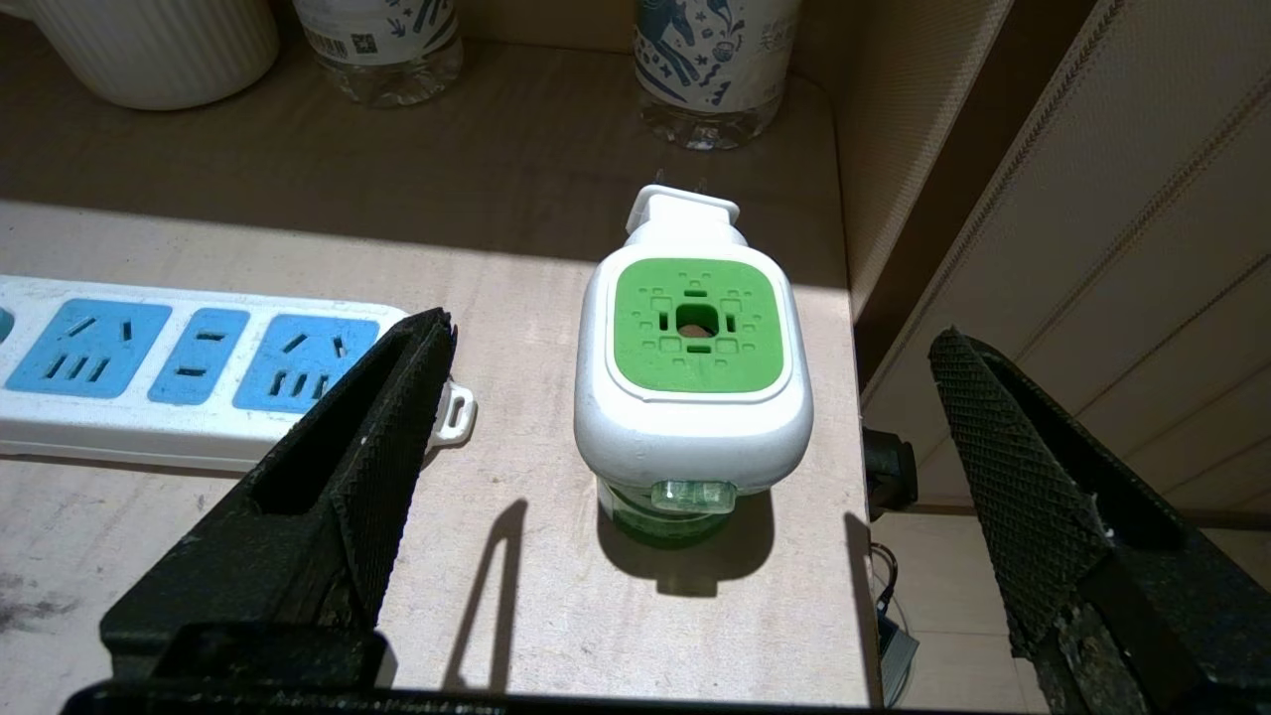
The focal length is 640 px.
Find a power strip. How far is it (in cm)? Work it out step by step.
Position in the image: (161, 375)
Endpoints: (189, 467), (203, 292)
Apparent size = sqrt((203 - 189)^2 + (467 - 292)^2) = 176 px
Real size ≈ 5.7 cm
Depth = focal length * real size / apparent size = 640 * 5.7 / 176 = 20.7 cm
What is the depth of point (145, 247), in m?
0.26
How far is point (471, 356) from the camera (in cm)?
24.0
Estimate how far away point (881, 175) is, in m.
0.24
